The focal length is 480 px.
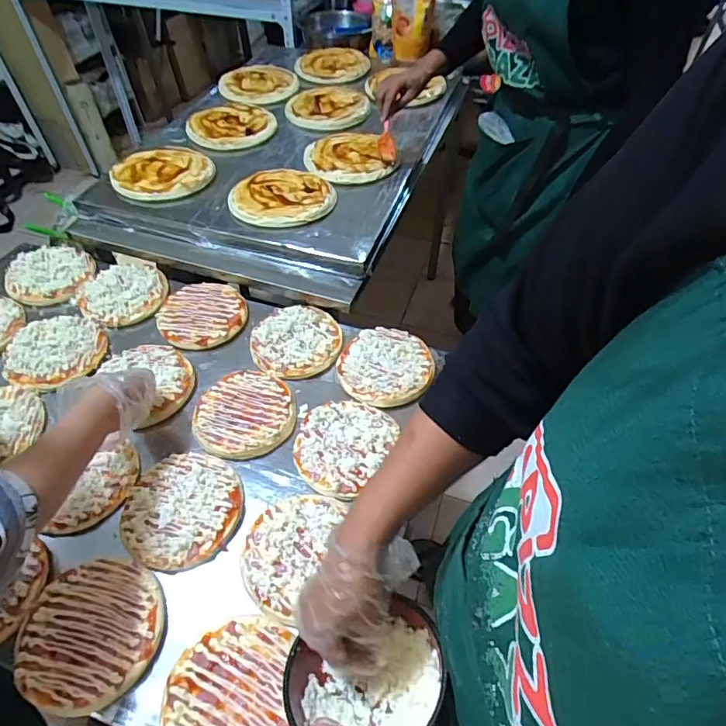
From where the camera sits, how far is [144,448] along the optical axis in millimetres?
725

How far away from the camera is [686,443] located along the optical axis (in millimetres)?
161

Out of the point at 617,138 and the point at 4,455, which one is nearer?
the point at 4,455

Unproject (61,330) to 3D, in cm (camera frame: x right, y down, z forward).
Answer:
(-50.5, -5.4, 81.1)

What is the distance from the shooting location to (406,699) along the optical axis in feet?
1.453

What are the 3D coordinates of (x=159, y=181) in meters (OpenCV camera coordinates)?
(-0.416, -0.371, 0.988)

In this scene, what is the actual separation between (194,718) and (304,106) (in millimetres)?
1243

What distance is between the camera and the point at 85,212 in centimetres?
96.6

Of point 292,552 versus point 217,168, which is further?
point 217,168

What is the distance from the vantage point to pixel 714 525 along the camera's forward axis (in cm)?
15.2

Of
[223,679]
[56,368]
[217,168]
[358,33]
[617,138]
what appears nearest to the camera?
[223,679]

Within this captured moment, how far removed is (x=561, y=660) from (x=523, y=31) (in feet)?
3.084

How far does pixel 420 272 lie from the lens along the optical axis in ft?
6.806

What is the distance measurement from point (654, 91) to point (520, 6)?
1.045ft

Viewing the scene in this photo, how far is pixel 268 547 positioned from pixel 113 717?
0.722ft

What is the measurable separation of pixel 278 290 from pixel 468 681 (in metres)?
0.667

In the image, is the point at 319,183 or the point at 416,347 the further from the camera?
the point at 319,183

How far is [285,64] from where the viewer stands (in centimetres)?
148.1

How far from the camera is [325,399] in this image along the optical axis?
0.747 meters

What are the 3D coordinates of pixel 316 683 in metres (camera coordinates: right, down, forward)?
(-0.045, 0.305, 0.460)

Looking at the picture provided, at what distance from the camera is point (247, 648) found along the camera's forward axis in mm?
524

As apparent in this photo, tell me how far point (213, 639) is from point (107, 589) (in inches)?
5.55

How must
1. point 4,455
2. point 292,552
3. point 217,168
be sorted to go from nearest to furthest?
1. point 292,552
2. point 4,455
3. point 217,168
